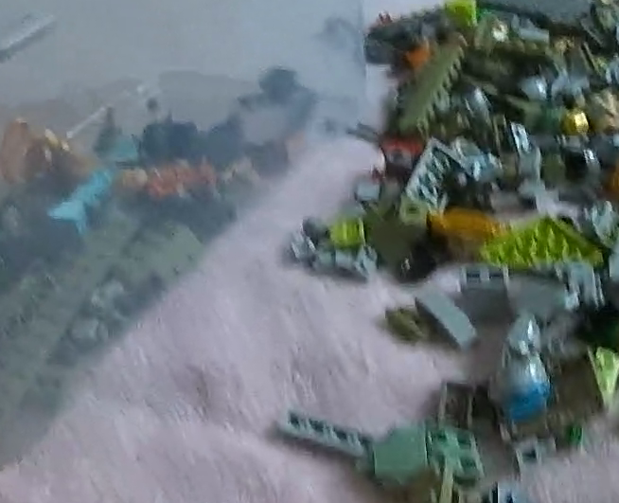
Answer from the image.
Determine the distance from the spot at pixel (127,181) to the spot at pixel (178,86). I need it in centimeters. Tell me briefly. Looks like 3.6 centimeters.
Determine the distance from the spot at pixel (603,110) to the spot at pixel (144,424). I need it in centimeters. Tell me briefly. Looks like 23.3 centimeters.
Determine the distance from the spot at pixel (452,29) to the spot at pixel (457,403). I need it in centimeters. Tell me briefly. Looks like 23.8 centimeters.
Estimate the camera's range to the spot at pixel (144,424). I need it in centimeters. Tell me briefly. Looks like 22.6 centimeters.
Is the spot at pixel (377,39) farther from the camera than the spot at pixel (603,110), or is it the other way around? Answer in a sentence. I think the spot at pixel (377,39).
Of the two, the spot at pixel (452,29) and the spot at pixel (457,403), which is closest to the camera? Tell me briefly. The spot at pixel (457,403), by the look of it.
